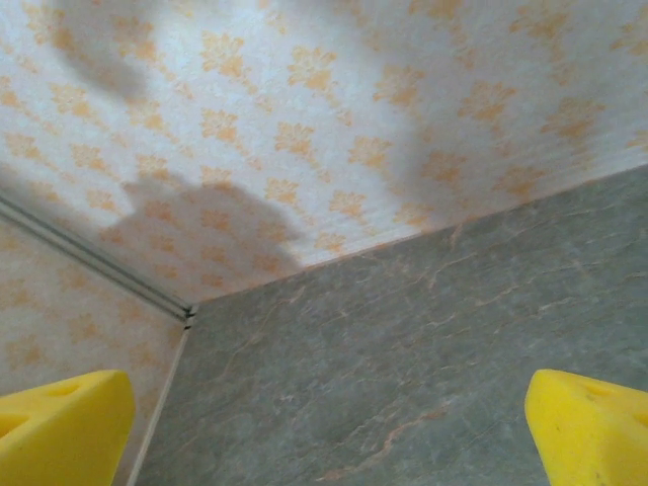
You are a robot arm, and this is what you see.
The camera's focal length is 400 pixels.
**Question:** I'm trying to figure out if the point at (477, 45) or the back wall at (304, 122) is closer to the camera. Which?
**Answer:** the point at (477, 45)

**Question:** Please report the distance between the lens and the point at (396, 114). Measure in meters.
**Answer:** around 0.445 m

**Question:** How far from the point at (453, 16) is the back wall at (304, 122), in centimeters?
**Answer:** around 19.1 cm

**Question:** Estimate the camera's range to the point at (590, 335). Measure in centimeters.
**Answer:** around 37.6 cm

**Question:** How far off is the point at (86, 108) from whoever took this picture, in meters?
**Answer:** around 0.496 m

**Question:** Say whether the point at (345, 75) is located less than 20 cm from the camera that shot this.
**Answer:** no

